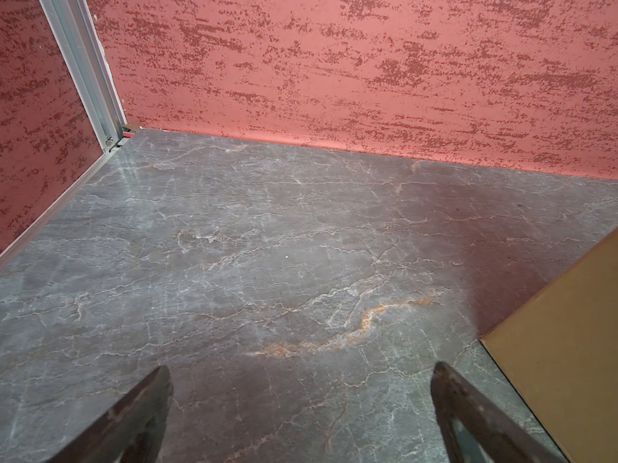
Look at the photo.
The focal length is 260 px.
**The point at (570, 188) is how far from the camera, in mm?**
420 millimetres.

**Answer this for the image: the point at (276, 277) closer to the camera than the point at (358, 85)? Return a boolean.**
True

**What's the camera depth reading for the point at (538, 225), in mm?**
344 millimetres.

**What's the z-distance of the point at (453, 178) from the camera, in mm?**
399 millimetres.

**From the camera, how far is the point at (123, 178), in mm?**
302 millimetres.

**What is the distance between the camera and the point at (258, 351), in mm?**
191 millimetres.

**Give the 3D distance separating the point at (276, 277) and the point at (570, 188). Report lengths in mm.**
486 millimetres.

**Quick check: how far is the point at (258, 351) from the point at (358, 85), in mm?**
358 millimetres.

